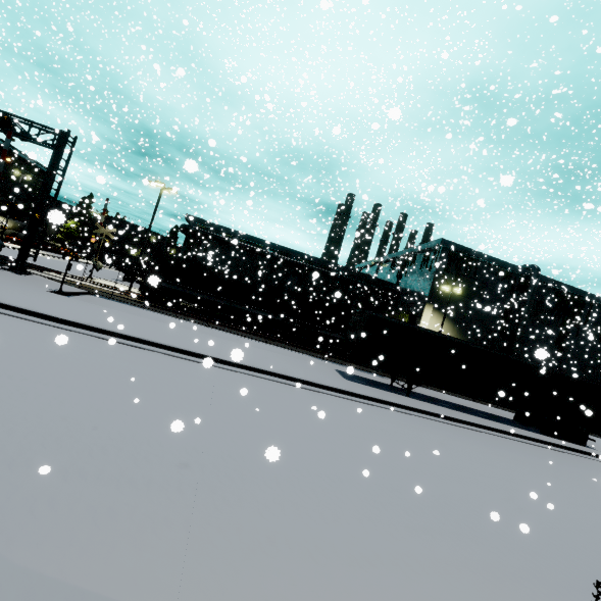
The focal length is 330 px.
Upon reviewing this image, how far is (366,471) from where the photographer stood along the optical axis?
4.67 metres

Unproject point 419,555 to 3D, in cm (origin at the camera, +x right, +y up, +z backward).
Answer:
(173, -368, -464)

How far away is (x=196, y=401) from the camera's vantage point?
26.7 feet

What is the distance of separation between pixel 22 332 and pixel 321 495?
9.62 meters

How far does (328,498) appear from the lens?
5.46m

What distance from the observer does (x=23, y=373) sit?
686cm

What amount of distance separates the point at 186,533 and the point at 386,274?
5289cm

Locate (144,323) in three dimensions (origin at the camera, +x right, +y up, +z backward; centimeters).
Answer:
(-720, -111, -1530)

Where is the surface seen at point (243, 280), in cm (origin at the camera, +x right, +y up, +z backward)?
(-475, 167, -2753)

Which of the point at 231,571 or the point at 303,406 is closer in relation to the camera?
the point at 231,571

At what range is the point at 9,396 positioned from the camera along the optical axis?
19.0ft

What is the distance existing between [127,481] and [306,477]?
300 cm

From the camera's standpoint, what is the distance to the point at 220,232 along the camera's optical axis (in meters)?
44.7

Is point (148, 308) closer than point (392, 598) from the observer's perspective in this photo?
No

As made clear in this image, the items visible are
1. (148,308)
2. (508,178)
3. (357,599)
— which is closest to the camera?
(508,178)

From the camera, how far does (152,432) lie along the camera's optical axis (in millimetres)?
5968

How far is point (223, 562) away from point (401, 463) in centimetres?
569

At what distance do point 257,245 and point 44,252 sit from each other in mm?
34468

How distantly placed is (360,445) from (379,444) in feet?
2.66

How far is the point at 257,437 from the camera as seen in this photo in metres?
7.10

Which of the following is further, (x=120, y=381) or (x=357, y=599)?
(x=120, y=381)

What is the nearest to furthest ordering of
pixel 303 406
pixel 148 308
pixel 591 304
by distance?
1. pixel 303 406
2. pixel 148 308
3. pixel 591 304

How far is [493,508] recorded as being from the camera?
6970 millimetres
